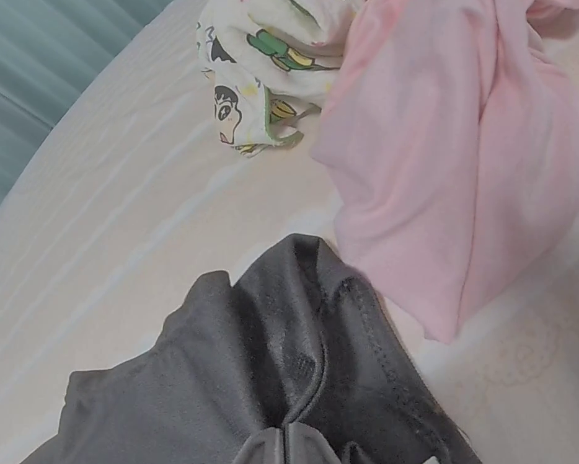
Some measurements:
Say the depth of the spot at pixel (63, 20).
38.8 inches
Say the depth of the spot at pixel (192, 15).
21.2 inches
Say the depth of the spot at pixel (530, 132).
3.1 inches
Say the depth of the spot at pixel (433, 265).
3.6 inches
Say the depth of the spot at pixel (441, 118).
3.3 inches
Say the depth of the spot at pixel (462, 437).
3.2 inches
